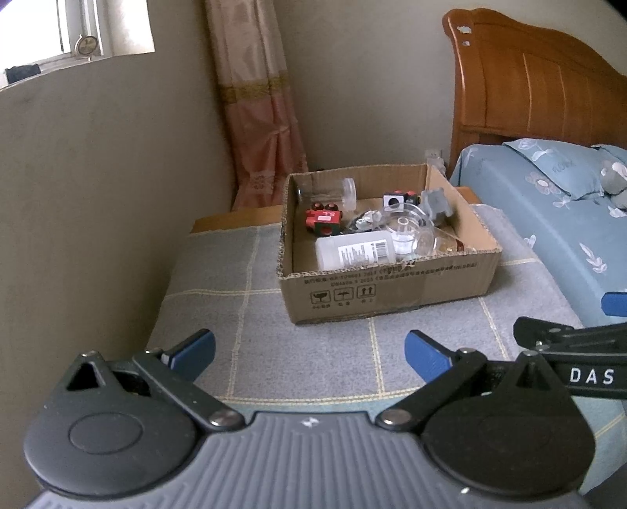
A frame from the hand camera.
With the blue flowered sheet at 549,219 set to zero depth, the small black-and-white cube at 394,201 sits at -176mm.
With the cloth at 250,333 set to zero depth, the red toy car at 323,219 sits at 77mm.
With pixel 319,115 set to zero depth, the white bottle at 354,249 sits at -819mm.
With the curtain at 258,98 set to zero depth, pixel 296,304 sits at -477mm.
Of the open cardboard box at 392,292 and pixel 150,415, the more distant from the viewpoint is the open cardboard box at 392,292.
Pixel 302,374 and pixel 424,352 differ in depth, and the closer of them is pixel 424,352.
